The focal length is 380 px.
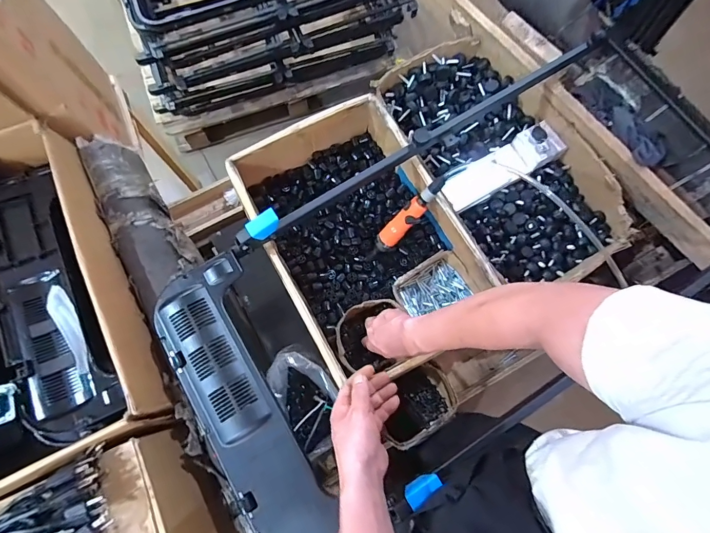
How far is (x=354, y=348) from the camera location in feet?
2.603

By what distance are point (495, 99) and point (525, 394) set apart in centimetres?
85.9

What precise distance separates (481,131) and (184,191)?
1.047 meters

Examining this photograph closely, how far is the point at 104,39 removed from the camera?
205.0 cm

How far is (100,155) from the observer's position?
739mm

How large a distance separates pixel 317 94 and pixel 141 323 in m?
1.394

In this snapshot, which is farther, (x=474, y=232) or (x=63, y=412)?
(x=474, y=232)

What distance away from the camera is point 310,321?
2.187ft

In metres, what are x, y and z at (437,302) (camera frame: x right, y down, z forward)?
(0.180, 0.079, 0.816)

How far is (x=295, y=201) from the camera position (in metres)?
0.887

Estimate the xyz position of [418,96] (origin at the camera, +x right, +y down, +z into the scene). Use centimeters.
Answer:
(15.1, -40.1, 88.7)

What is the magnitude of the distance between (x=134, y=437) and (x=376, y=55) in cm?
165.7

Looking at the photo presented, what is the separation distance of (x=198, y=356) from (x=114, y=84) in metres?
0.857

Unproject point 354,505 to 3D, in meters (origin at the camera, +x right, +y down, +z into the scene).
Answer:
(-0.001, 0.280, 0.441)

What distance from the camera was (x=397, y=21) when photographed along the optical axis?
1.642 metres

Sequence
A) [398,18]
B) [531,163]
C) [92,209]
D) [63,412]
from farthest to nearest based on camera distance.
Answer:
1. [398,18]
2. [531,163]
3. [92,209]
4. [63,412]

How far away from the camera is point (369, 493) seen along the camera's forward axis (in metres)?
0.450

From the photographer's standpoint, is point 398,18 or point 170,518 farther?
point 398,18

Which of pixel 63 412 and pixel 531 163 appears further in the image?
pixel 531 163

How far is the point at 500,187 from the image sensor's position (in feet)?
2.786

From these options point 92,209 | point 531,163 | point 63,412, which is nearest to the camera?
point 63,412

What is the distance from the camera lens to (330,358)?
25.63 inches

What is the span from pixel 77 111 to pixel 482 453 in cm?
94.2
